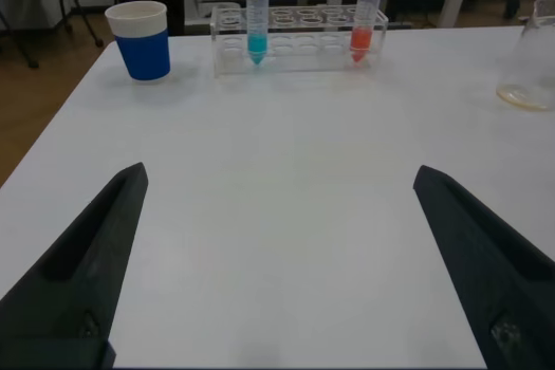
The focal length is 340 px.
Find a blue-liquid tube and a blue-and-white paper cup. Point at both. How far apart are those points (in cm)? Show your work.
Blue-liquid tube: at (258, 40), depth ≈ 46.9 cm
Blue-and-white paper cup: at (146, 42), depth ≈ 43.6 cm
Gap across the image ≈ 14.5 cm
Depth gap = 46.9 - 43.6 = 3.3 cm
Straight-line distance = sqrt(gap across the image^2 + depth gap^2) = sqrt(14.5^2 + 3.3^2) = 14.9 cm
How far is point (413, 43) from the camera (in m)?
0.569
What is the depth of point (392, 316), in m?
0.232
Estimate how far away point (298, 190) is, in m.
0.321
